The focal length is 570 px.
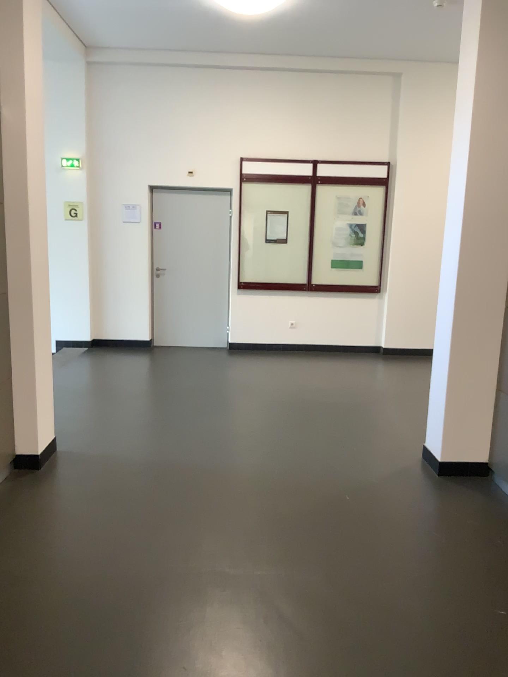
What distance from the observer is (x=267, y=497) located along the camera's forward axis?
10.5 feet

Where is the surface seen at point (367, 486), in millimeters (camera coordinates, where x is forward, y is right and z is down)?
(3389, 673, 896)

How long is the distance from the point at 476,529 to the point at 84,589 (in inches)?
76.3

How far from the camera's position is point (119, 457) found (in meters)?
3.68

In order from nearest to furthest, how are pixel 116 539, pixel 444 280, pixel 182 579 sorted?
pixel 182 579
pixel 116 539
pixel 444 280

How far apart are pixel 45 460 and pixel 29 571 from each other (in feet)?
3.94

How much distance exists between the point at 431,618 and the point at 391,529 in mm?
686

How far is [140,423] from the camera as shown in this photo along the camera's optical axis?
432 centimetres

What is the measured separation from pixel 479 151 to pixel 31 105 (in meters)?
2.56

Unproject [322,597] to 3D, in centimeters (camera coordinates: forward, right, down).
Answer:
(233, 28, 107)

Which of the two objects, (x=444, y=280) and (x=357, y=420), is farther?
(x=357, y=420)

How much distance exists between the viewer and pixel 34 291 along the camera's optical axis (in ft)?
11.2

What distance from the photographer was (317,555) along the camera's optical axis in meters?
2.63

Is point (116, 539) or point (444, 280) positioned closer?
point (116, 539)

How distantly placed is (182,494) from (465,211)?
2.30m

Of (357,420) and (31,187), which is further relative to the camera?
(357,420)

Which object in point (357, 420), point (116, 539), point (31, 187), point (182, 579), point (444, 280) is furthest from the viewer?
point (357, 420)

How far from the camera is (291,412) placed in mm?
4691

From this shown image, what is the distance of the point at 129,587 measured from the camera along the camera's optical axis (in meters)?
2.35

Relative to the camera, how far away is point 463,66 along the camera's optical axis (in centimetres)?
328

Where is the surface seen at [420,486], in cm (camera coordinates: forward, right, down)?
(341, 99, 90)

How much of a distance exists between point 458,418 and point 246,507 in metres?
1.45

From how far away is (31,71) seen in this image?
3.25 m
